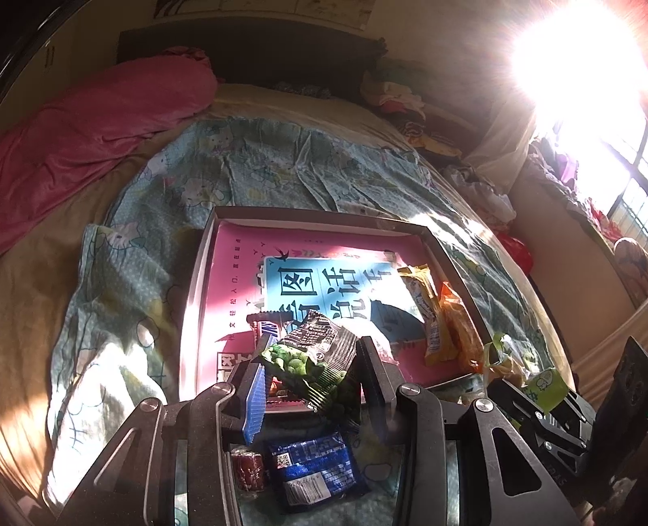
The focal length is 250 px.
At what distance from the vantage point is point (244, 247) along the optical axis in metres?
0.275

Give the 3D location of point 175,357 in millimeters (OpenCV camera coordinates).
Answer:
(-115, 64, 169)

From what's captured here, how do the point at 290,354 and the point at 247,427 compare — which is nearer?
the point at 247,427

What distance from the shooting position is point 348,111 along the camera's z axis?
1.108 metres

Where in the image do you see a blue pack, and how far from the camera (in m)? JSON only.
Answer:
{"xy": [314, 471], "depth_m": 0.134}

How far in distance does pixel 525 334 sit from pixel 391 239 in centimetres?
29.2

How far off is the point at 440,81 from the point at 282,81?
1.122 m

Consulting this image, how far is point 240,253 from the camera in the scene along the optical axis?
0.267 metres

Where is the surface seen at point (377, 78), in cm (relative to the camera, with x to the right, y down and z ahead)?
(40.4, -137.1, 128.8)

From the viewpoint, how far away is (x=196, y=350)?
184mm

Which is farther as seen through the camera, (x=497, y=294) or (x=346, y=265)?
(x=497, y=294)

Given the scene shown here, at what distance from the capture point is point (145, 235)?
249mm

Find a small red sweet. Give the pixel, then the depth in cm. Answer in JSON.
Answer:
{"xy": [249, 471], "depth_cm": 12.4}

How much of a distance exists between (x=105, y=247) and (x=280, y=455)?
0.827ft

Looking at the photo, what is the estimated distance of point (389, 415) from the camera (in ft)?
0.228

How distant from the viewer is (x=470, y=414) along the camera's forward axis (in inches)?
2.48

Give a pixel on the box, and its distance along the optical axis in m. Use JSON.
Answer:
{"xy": [441, 261], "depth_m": 0.318}

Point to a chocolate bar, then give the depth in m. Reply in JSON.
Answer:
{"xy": [265, 326], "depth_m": 0.200}

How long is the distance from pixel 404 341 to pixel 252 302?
0.157 meters

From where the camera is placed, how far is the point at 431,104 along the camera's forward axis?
4.194 ft
